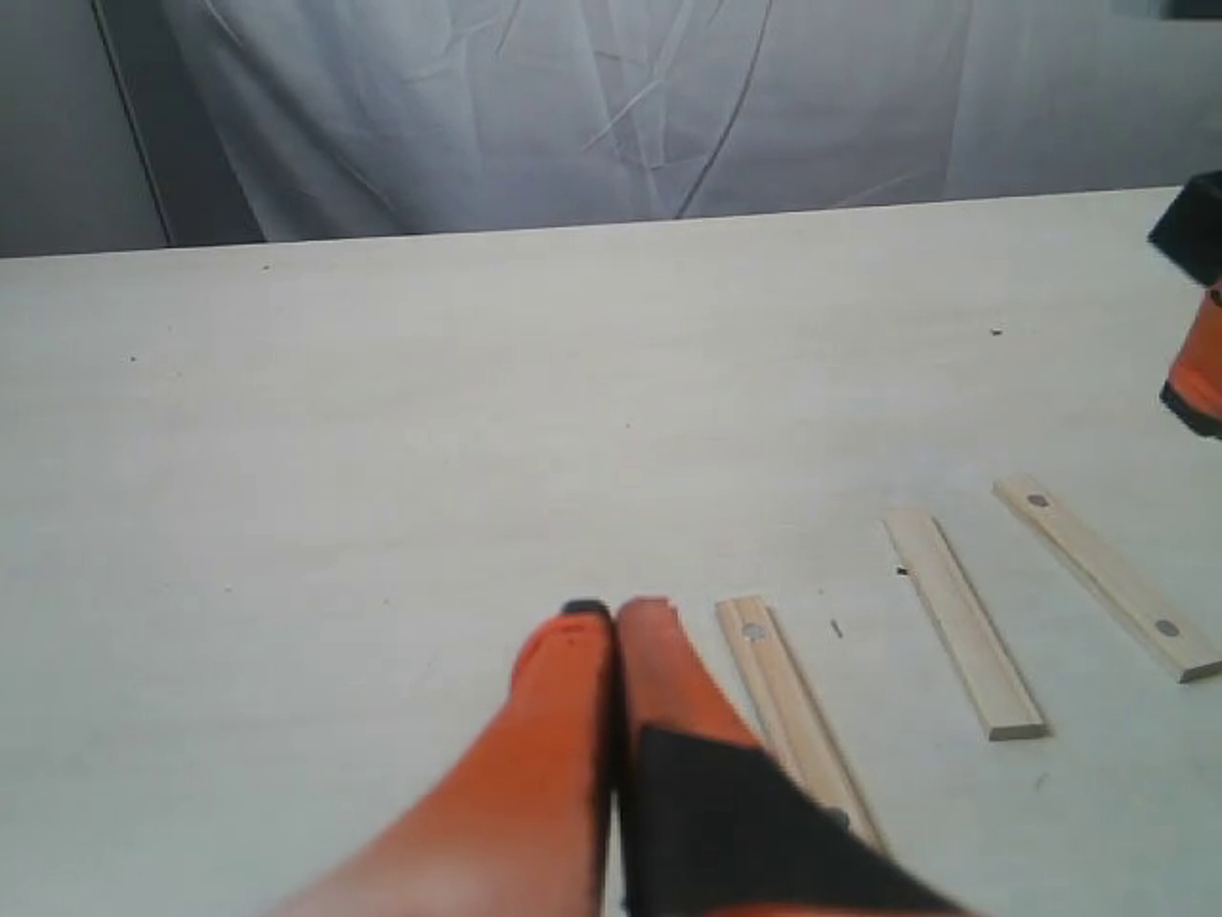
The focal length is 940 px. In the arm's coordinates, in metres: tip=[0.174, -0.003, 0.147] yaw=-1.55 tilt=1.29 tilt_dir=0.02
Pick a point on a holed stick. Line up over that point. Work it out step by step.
Holed stick: at (793, 715)
Spot straight below the gripper: below the picture
Gap right in the picture ≈ 0.058 m
Gap up in the picture ≈ 0.116 m
Picture right, in the arm's axes = (cos(yaw), sin(yaw)) = (cos(-1.55), sin(-1.55)) = (0.021, -1.000)
Picture up, in the arm's axes = (-sin(yaw), cos(yaw)) = (1.000, 0.021)
Move = gap right × picture right + gap up × picture up = 0.058 × (0.021, -1.000) + 0.116 × (1.000, 0.021) = (0.117, -0.056) m
Target = tip + move = (0.174, -0.003) + (0.117, -0.056) = (0.291, -0.059) m
Length of the move = √(0.117² + (-0.056)²) = 0.130 m
Lined up already (within 0.02 m)? 0.130 ≥ 0.02, so no
